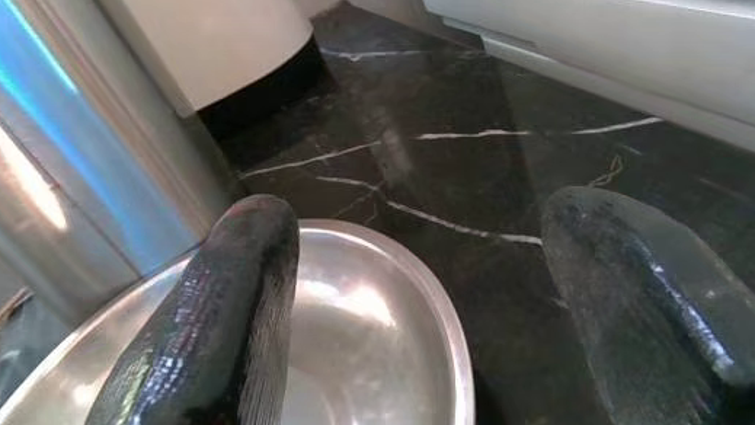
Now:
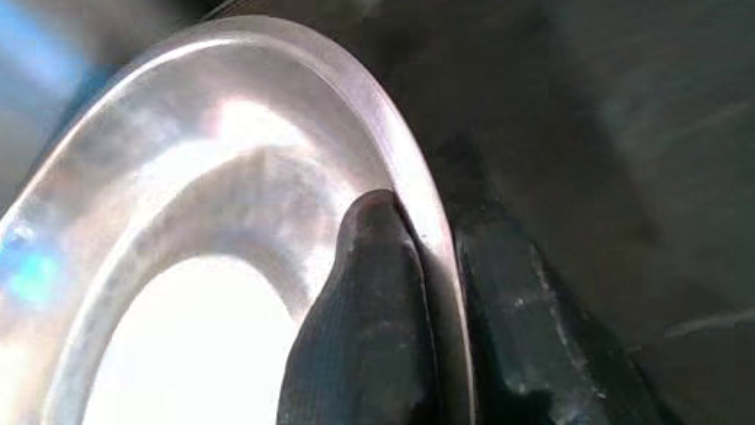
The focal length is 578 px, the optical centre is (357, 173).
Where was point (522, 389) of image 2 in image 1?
on the gripper
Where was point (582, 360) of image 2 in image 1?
on the gripper
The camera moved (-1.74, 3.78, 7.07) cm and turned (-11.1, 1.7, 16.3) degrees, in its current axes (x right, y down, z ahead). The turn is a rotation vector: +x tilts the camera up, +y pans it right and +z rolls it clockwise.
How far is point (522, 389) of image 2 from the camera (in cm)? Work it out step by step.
Match in image 1: it moves with the camera, so can't triangulate
Estimated depth ≈ 5.8 cm
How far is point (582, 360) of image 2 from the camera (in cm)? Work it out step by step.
Match in image 1: it moves with the camera, so can't triangulate
Estimated depth ≈ 5.9 cm
